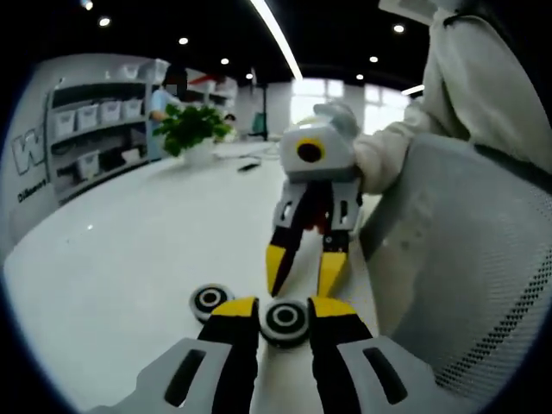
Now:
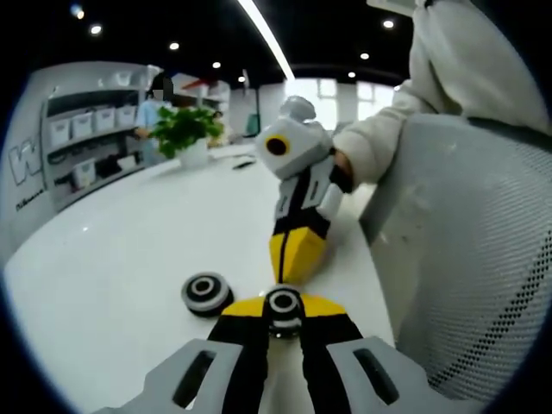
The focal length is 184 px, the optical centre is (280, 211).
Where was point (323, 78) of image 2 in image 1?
[331, 79]
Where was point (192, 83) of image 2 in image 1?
[200, 78]
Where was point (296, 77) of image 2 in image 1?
[304, 77]
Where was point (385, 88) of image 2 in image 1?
[393, 92]
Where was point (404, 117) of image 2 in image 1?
[412, 135]
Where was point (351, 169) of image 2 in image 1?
moved
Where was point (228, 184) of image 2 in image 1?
[233, 187]
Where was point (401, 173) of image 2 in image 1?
[405, 190]
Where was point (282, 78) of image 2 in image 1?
[290, 78]
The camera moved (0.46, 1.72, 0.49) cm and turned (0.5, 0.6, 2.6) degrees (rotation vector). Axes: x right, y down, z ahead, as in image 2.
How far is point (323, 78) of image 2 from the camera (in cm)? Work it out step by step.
Same point in image 1: (331, 79)
Lens distortion: too large to triangulate
Estimated depth ≈ 407.2 cm
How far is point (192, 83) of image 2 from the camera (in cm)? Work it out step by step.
Same point in image 1: (200, 78)
Lens distortion: too large to triangulate
Estimated depth ≈ 301.9 cm
